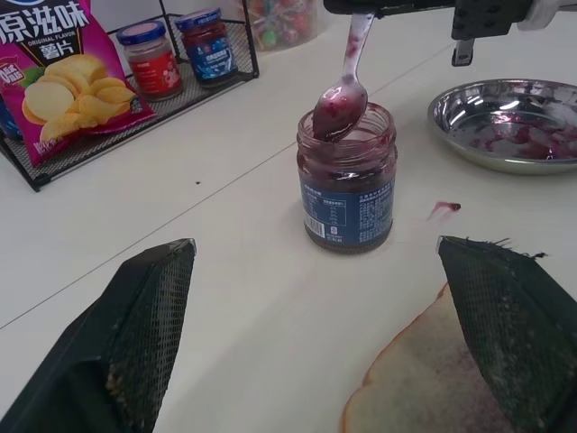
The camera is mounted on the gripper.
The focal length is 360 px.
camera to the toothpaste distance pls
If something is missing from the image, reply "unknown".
unknown

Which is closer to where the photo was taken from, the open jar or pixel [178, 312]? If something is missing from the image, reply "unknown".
Pixel [178, 312].

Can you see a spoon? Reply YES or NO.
YES.

